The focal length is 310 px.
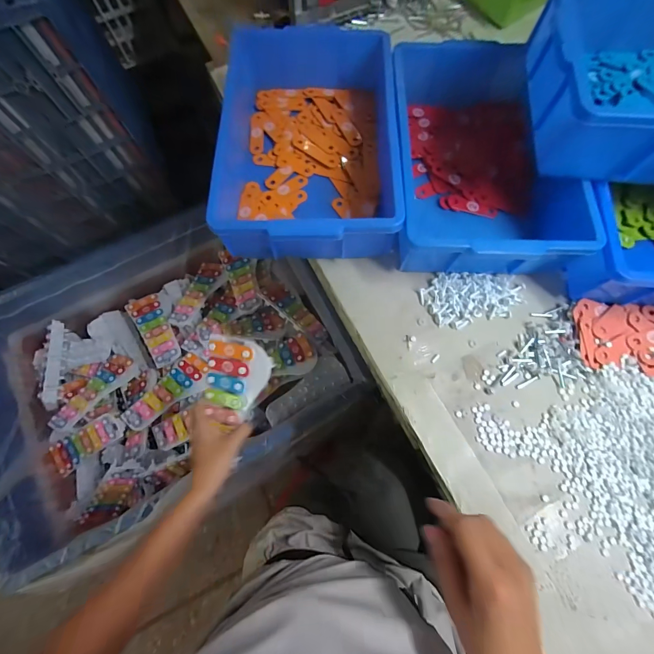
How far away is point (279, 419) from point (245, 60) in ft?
2.353

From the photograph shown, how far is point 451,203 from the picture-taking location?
50.5cm

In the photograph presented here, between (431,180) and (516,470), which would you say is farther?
(431,180)

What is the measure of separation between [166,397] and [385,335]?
639 mm

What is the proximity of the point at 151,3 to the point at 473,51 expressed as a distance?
3.372ft

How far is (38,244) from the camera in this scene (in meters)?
0.880

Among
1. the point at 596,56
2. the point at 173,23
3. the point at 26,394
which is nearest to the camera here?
the point at 596,56

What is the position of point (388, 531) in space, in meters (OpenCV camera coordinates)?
(0.084, 0.281, 0.431)

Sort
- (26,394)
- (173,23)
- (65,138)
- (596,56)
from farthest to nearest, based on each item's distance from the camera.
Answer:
(173,23), (26,394), (65,138), (596,56)

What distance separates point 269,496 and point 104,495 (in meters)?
0.457

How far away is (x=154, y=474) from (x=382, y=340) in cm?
67.4

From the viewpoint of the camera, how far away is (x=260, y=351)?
49.6cm

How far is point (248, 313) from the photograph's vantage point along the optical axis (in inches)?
35.68

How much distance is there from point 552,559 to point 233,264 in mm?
930

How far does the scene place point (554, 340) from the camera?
43.7 centimetres

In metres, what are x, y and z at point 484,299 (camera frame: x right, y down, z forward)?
(0.225, -0.039, 0.448)

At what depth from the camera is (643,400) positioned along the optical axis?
41.9 centimetres

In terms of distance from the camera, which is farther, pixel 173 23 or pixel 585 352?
pixel 173 23

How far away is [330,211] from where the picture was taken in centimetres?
49.5

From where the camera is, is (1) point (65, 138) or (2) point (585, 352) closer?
(2) point (585, 352)

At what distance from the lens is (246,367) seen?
500 millimetres

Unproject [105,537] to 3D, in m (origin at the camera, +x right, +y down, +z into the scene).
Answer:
(-0.437, 0.416, 0.622)

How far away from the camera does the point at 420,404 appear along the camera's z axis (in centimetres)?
41.1
